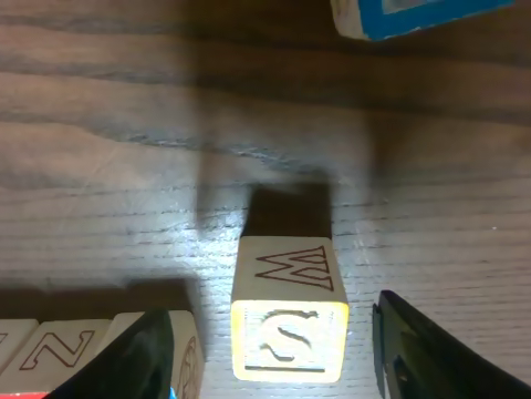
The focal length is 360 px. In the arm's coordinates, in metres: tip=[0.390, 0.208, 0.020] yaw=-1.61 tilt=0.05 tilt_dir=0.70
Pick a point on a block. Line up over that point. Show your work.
Block: at (288, 298)
Going straight down, the gripper lands at: (263, 329)
Gap right in the image ≈ 0.007 m
Gap up in the image ≈ 0.011 m
Image right, in the arm's axes = (cos(yaw), sin(yaw)) = (cos(-1.61), sin(-1.61)) = (-0.039, -0.999)
Image up, in the arm's axes = (-sin(yaw), cos(yaw)) = (0.999, -0.039)
Move = gap right · image right + gap up · image up = 0.007 · (-0.039, -0.999) + 0.011 · (0.999, -0.039) = (0.011, -0.007) m
Goal = tip + move = (0.390, 0.208) + (0.011, -0.007) = (0.401, 0.201) m
Distance to move = √(0.011² + (-0.007)²) = 0.013 m
Lined up to begin with (within 0.02 m)? 0.013 < 0.02, so yes
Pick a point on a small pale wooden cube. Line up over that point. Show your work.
Small pale wooden cube: at (58, 350)
Going straight down, the gripper lands at: (263, 329)
Gap right in the image ≈ -0.070 m
Gap up in the image ≈ -0.026 m
Image right, in the arm's axes = (cos(yaw), sin(yaw)) = (cos(-1.61), sin(-1.61)) = (-0.039, -0.999)
Image up, in the arm's axes = (-sin(yaw), cos(yaw)) = (0.999, -0.039)
Move = gap right · image right + gap up · image up = -0.070 · (-0.039, -0.999) + (-0.026) · (0.999, -0.039) = (-0.023, 0.071) m
Goal = tip + move = (0.390, 0.208) + (-0.023, 0.071) = (0.367, 0.279) m
Distance to move = √((-0.023)² + 0.071²) = 0.075 m
Lined up to begin with (within 0.02 m)? 0.075 ≥ 0.02, so no
